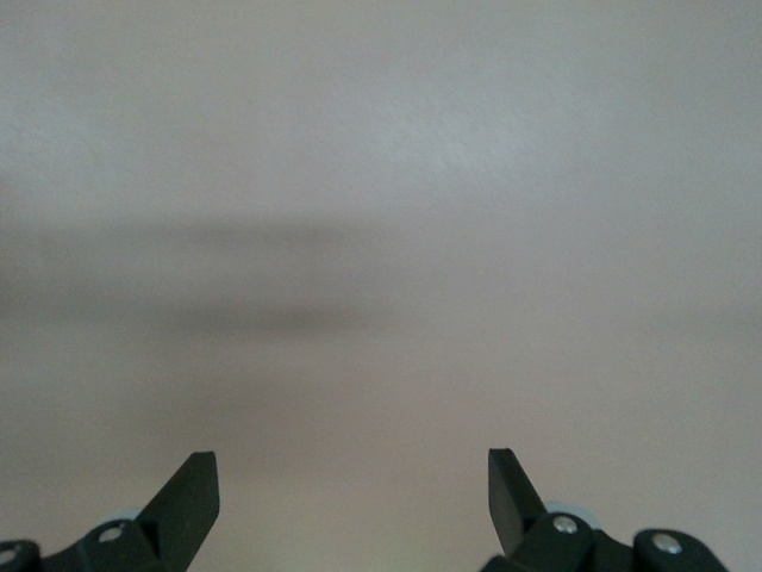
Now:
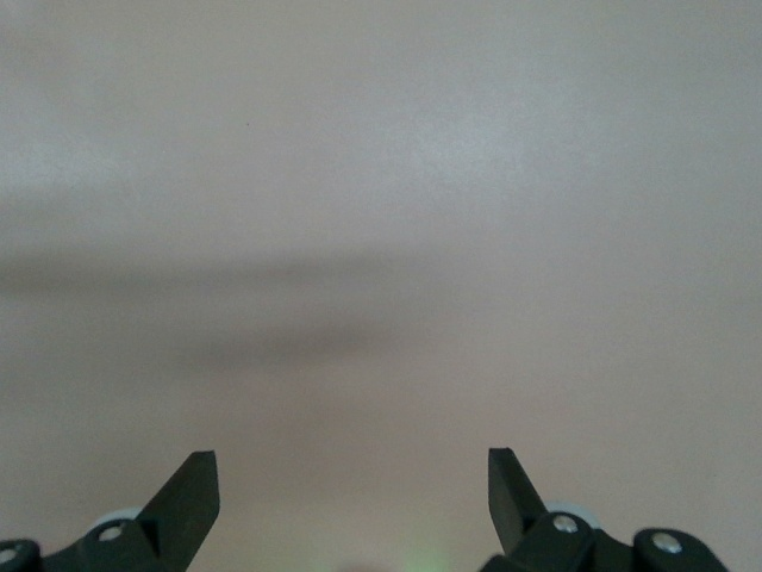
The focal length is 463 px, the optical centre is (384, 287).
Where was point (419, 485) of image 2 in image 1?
[407, 511]
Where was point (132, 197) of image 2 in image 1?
[105, 171]
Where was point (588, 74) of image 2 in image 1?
[638, 83]
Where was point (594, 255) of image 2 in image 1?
[619, 282]
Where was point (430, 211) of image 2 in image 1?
[448, 219]
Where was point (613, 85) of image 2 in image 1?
[663, 98]
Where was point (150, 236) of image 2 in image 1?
[124, 219]
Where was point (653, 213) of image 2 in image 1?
[685, 242]
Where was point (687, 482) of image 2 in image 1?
[684, 521]
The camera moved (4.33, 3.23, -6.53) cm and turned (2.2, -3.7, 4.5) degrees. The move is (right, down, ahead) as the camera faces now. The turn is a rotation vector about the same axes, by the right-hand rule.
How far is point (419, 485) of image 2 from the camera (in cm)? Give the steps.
In image 1: (407, 511)
Lens distortion: small
With the camera's turn undone = (407, 511) rotated by (-2.2, 3.7, -4.5) degrees = (457, 531)
Disparity in y = 531 - 485 = 46 px
Pixels from centre = 531 - 287 = 244 px
Depth = (focal length · move down - pixels from centre · move ahead) / disparity = (463 · 3.23 - 244 · (-6.53)) / 46 = (1495.49 - (-1593.32)) / 46 = 3088.81 / 46 = 67.1 cm
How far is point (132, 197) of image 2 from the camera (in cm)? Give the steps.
In image 1: (105, 171)
Lens distortion: small
With the camera's turn undone = (105, 171) rotated by (-2.2, 3.7, -4.5) degrees = (139, 214)
Disparity in y = 214 - 197 = 17 px
Pixels from centre = 214 - 287 = -73 px
Depth = (focal length · move down - pixels from centre · move ahead) / disparity = (463 · 3.23 - (-73) · (-6.53)) / 17 = (1495.49 - 476.69) / 17 = 1018.8 / 17 = 59.9 cm
